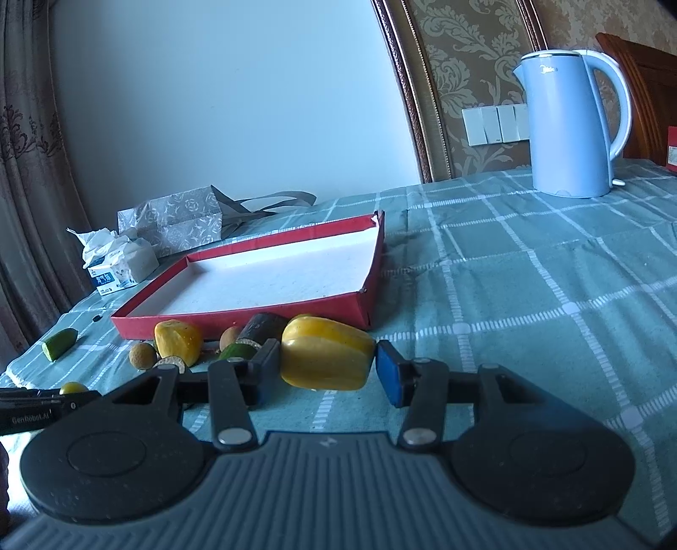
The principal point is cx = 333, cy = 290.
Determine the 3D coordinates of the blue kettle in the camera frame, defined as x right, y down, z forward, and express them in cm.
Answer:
(35.9, -21.4, 32.0)
